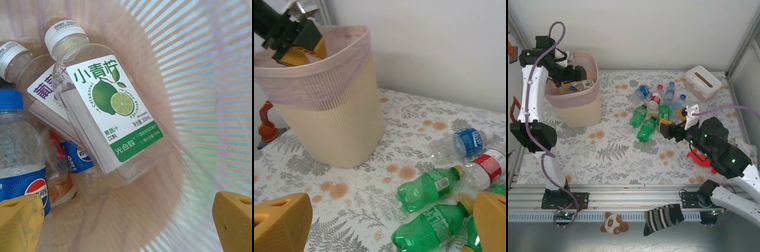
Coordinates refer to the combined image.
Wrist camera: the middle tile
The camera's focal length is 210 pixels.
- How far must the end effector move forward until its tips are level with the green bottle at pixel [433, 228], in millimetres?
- 167 millimetres.
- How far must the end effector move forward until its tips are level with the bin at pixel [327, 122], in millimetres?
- 338 millimetres.
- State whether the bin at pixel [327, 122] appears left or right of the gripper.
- Left.
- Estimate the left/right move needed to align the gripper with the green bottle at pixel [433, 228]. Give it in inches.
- Right by 2.7 inches.
